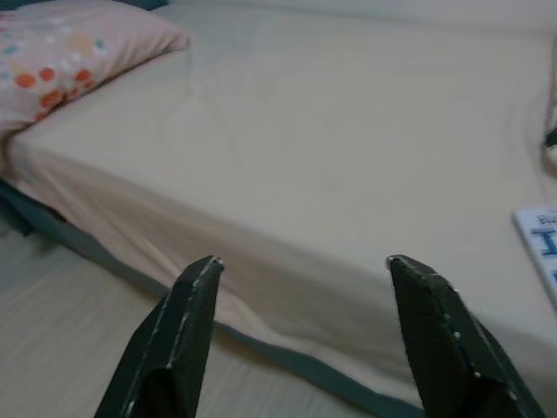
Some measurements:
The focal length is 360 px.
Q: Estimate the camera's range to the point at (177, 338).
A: 0.073 m
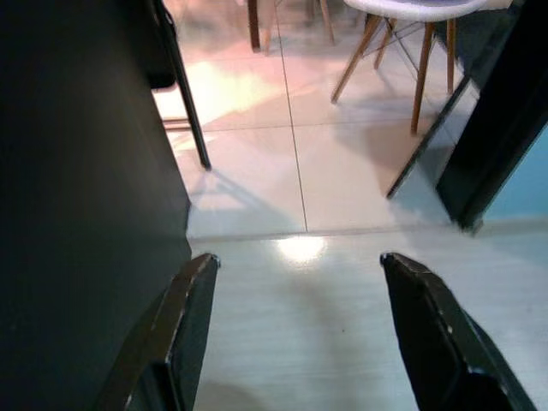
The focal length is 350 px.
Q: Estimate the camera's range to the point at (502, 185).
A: 0.860 m
